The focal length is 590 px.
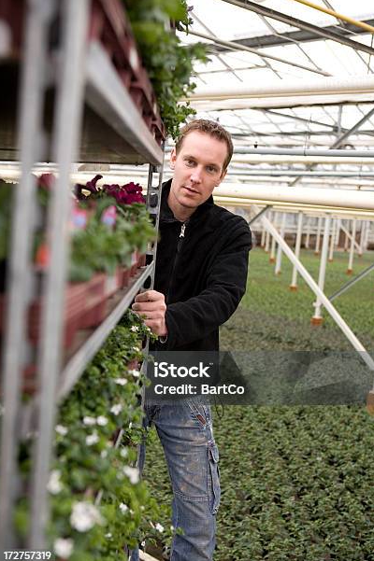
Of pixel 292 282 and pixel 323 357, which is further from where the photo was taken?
pixel 292 282

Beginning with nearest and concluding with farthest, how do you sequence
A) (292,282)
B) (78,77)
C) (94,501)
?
(78,77)
(94,501)
(292,282)

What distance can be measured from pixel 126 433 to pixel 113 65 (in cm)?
117

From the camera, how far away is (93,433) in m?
1.10

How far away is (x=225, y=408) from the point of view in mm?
4660

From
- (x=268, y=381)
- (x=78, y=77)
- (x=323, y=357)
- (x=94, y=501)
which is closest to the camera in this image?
(x=78, y=77)

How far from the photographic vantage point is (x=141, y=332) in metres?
1.94

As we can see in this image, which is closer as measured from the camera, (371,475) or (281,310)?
(371,475)

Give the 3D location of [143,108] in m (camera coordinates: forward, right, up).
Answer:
(1.33, -0.10, 0.39)

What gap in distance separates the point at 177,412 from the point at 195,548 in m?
0.47

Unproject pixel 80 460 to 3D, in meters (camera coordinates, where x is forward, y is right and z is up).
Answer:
(1.02, -0.18, -0.31)

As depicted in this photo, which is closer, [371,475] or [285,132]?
[371,475]

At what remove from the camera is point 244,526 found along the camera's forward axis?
2931 mm

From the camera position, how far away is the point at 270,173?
710 cm

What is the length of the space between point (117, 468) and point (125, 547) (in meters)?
0.91

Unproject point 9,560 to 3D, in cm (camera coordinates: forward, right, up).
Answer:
(80, -24, -38)

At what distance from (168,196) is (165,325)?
1.93ft

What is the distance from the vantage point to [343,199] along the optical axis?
12.0 feet

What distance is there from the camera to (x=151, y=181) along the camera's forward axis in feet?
6.78

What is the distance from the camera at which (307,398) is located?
16.1 ft

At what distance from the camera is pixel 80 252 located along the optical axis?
90 centimetres

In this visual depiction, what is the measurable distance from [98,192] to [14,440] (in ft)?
3.62

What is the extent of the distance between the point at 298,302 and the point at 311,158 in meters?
4.18
